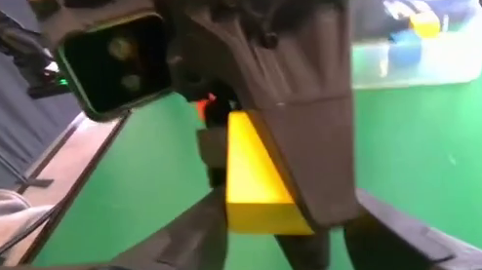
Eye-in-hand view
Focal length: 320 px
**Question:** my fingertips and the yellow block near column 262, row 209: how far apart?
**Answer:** Distance is 2.3 centimetres.

